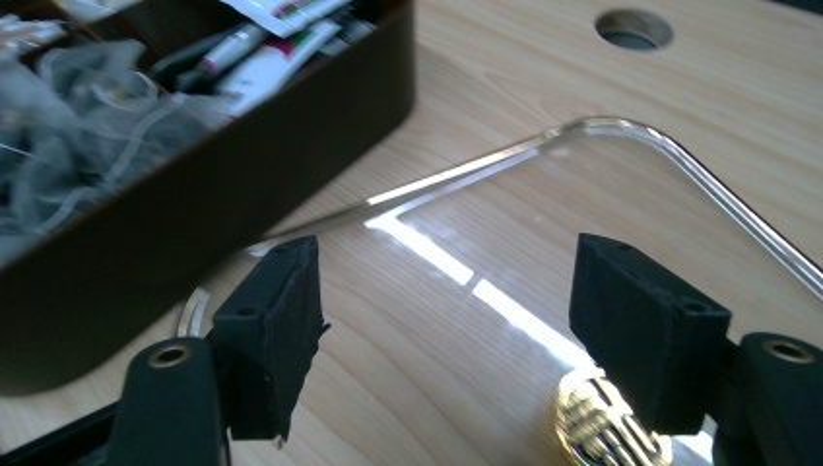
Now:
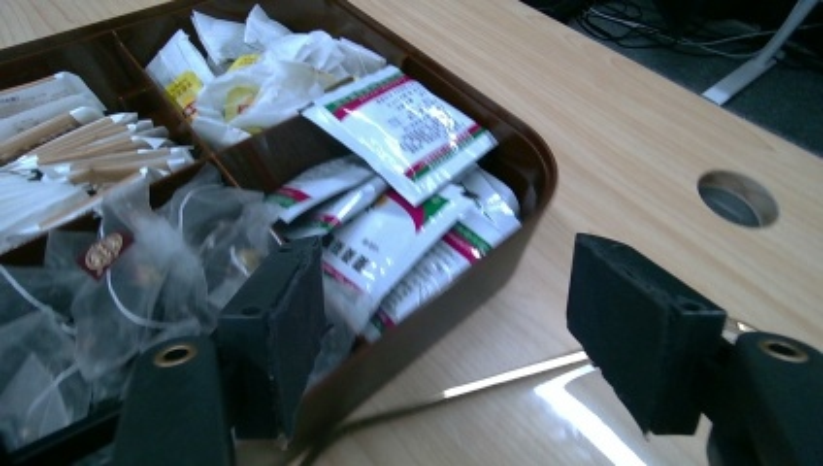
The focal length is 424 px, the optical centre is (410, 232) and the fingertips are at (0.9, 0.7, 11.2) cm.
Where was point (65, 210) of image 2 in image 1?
out of view
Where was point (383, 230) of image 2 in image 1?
[258, 69]
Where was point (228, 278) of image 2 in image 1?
[95, 109]
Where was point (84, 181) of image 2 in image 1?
out of view
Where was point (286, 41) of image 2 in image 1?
out of view
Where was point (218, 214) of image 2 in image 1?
[85, 65]
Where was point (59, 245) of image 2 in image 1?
out of view
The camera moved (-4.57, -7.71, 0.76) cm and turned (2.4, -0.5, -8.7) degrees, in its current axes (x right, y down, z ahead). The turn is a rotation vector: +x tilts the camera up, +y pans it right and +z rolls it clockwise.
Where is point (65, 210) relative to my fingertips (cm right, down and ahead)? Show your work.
In image 1: out of view, so can't triangulate
Depth ≈ 17.9 cm
Right of the camera ≈ -14.8 cm
Down from the camera ≈ -0.9 cm
Offset = (right, down, depth) - fingertips = (-14.8, -0.9, 17.9) - (0.9, 0.7, 11.2) = (-15.7, -1.6, 6.7) cm
Is that point where the fingertips would close? no
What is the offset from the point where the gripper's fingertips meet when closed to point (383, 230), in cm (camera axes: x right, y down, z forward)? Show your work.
In image 1: (258, 69)
Lens distortion: small
With the camera's turn undone = (258, 69) rotated by (-2.4, 0.5, 8.7) degrees = (289, 69)
Disparity in y = 69 - 230 = -161 px
Pixels from centre = 69 - 232 = -163 px
Depth = (focal length * move down - pixels from centre * move ahead) / disparity = (424 * (-7.71) - (-163) * 0.76) / (-161) = (-3269.04 - (-123.88)) / (-161) = -3145.16 / (-161) = 19.5 cm
Right of the camera = (x - centre x) * depth / focal length = (383 - 410) * 19.5 / 424 = -1.2 cm
Down from the camera = (y - centre y) * depth / focal length = (230 - 232) * 19.5 / 424 = -0.1 cm
Offset = (right, down, depth) - fingertips = (-1.2, -0.1, 19.5) - (0.9, 0.7, 11.2) = (-2.1, -0.8, 8.3) cm
Is that point where the fingertips would close? no
